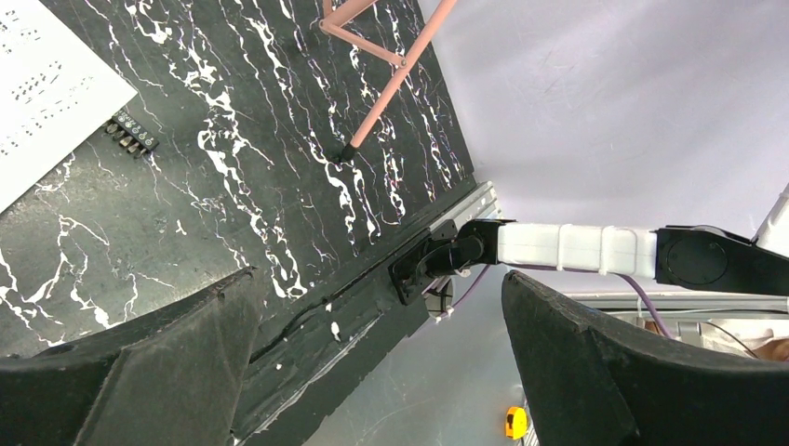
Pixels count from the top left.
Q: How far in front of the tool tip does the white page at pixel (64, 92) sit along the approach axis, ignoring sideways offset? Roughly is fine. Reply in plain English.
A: Along where the gripper points, the separation between its tips and the white page at pixel (64, 92) is 0.20 meters.
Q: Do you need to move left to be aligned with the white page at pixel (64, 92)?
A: Yes.
